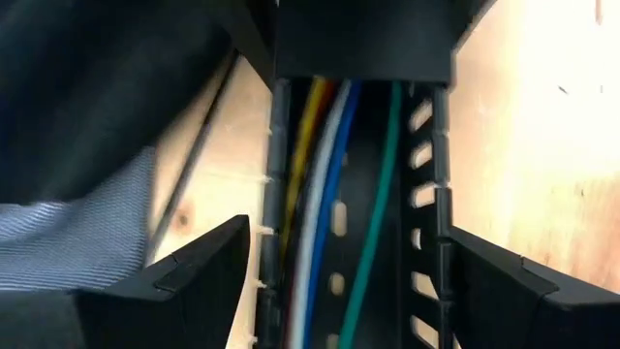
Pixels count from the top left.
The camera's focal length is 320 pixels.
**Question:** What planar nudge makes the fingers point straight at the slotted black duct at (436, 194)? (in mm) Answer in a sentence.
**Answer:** The gripper is lined up with the slotted black duct at (436, 194) once it moves 26 mm right and 20 mm up.

